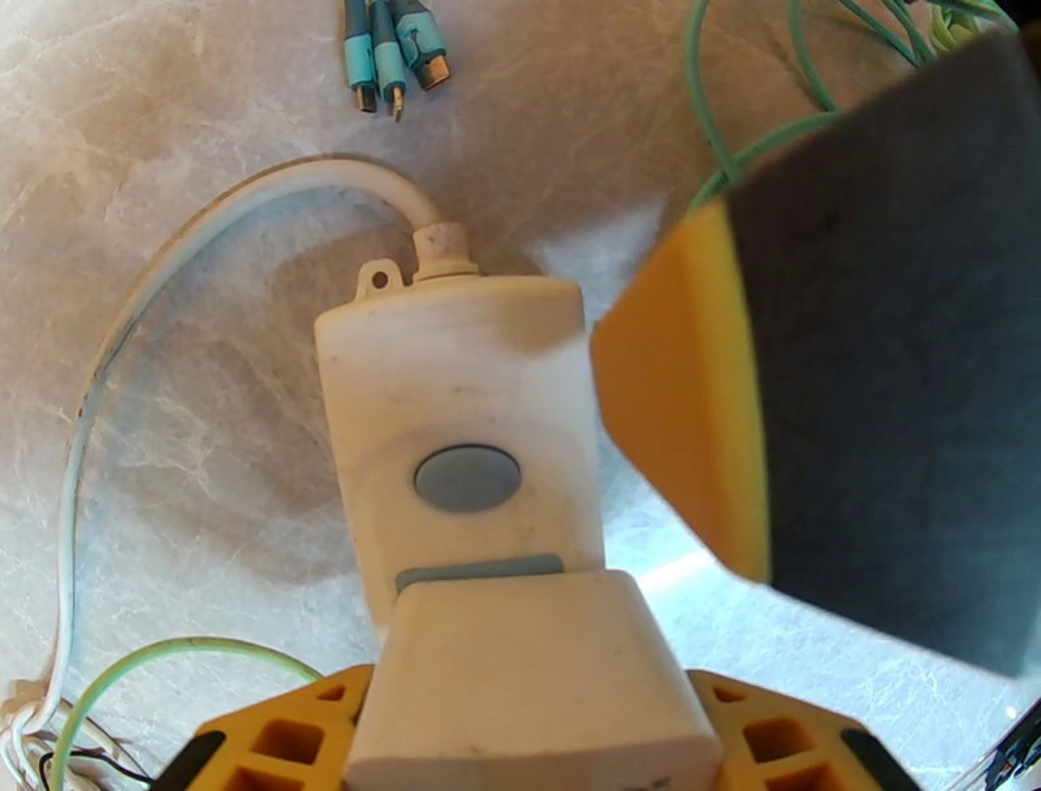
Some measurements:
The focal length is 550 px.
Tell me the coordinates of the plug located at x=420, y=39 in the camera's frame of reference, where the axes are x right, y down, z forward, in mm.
(-25, -88, 103)
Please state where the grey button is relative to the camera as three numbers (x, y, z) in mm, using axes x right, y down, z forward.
(-10, 11, 100)
